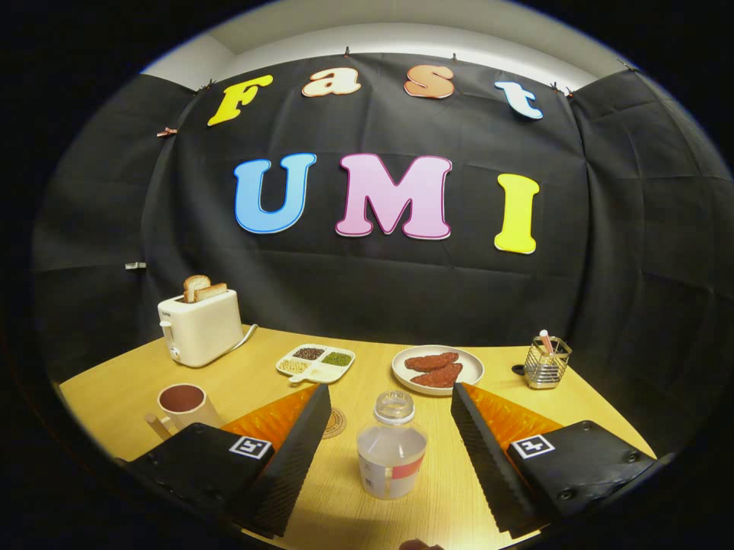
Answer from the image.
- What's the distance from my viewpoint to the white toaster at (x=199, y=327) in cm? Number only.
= 45.9
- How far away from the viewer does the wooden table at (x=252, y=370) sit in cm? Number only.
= 48.2
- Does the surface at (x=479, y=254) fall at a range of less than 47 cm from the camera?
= No
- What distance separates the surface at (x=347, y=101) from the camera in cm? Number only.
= 70.8
